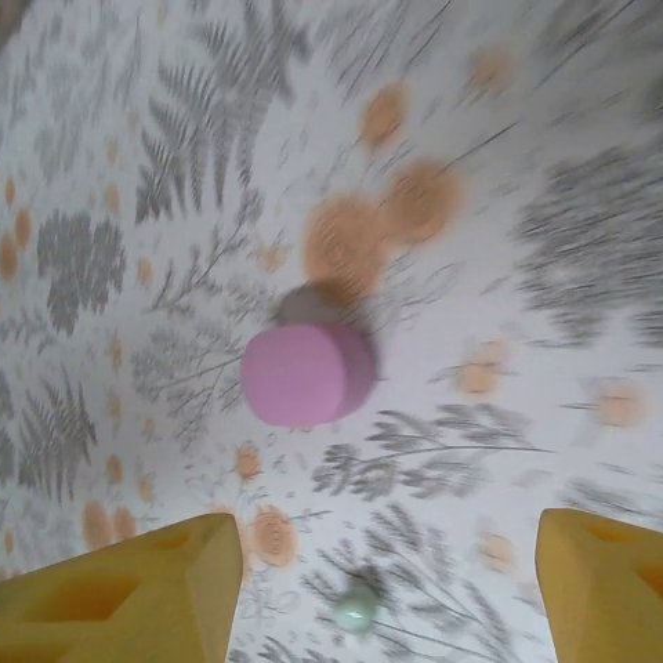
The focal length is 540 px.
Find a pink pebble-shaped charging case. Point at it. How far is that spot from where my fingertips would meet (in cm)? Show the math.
Where the fingertips would meet: pixel (389, 536), depth ≈ 9.3 cm
Pink pebble-shaped charging case: pixel (305, 373), depth ≈ 20.8 cm
Ahead = object depth - fingertip depth = 20.8 - 9.3 = 11.5 cm
Right of the fingertips ≈ -3.1 cm
Down from the fingertips ≈ -1.9 cm
Distance = √(ahead² + right² + down²) = √(11.5² + (-3.1)² + (-1.9)²) = 12.1 cm
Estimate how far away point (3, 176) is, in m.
0.44
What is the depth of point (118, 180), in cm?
33.1
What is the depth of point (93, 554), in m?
0.07
